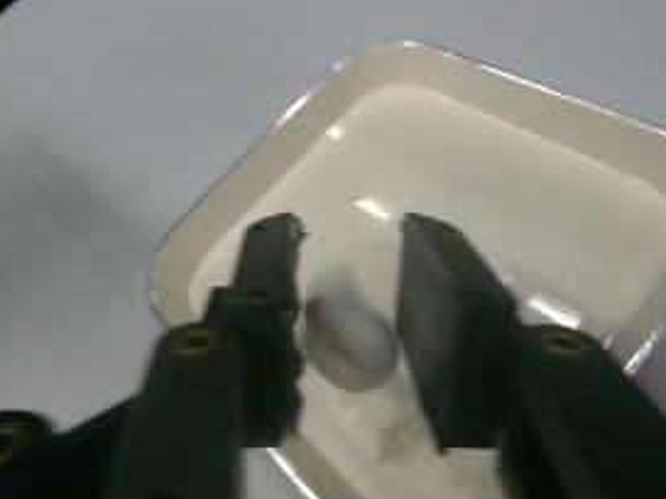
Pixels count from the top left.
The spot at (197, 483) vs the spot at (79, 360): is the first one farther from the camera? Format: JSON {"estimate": false}
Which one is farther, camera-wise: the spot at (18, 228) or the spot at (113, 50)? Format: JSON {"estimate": "spot at (113, 50)"}
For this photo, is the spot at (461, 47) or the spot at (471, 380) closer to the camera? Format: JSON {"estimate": "spot at (471, 380)"}
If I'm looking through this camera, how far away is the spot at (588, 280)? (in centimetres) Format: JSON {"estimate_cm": 17.0}
